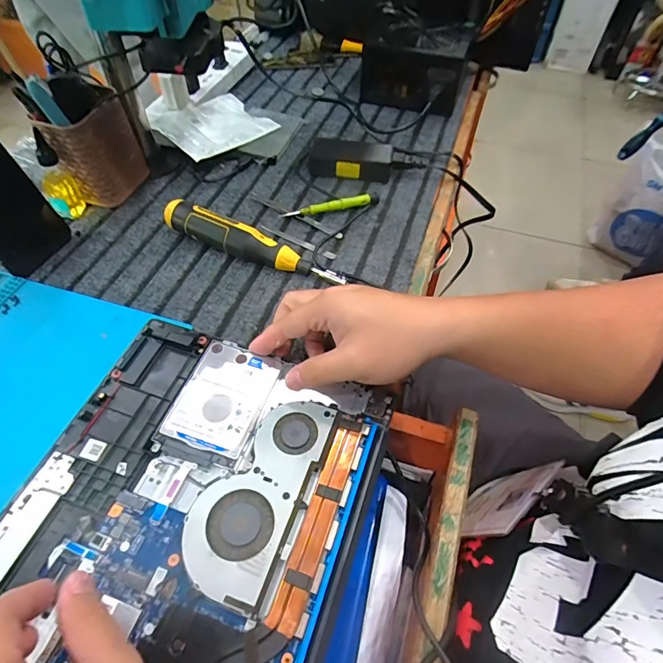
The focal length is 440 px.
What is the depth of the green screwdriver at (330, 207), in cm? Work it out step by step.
Edge pixels: (281, 216), (378, 197)
Physical size across the line of sight ≈ 12.0 cm
Apparent size = √((378 - 281)² + (216 - 197)²) = 99 px
Distance = focal length · physical size / apparent size = 440 · 12.0 / 99 = 53.3 cm
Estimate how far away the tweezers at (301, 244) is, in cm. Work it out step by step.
Edge pixels: (257, 226), (335, 258)
Physical size across the line of sight ≈ 9.8 cm
Apparent size = √((335 - 257)² + (258 - 226)²) = 84 px
Distance = focal length · physical size / apparent size = 440 · 9.8 / 84 = 51.3 cm
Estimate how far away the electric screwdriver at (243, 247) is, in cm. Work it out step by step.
Edge pixels: (163, 211), (346, 281)
Physical size across the line of sight ≈ 21.2 cm
Apparent size = √((346 - 163)² + (281 - 211)²) = 196 px
Distance = focal length · physical size / apparent size = 440 · 21.2 / 196 = 47.6 cm
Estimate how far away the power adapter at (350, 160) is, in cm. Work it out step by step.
Edge pixels: (308, 155), (390, 164)
Physical size across the line of sight ≈ 11.0 cm
Apparent size = √((390 - 308)² + (164 - 155)²) = 82 px
Distance = focal length · physical size / apparent size = 440 · 11.0 / 82 = 59.0 cm
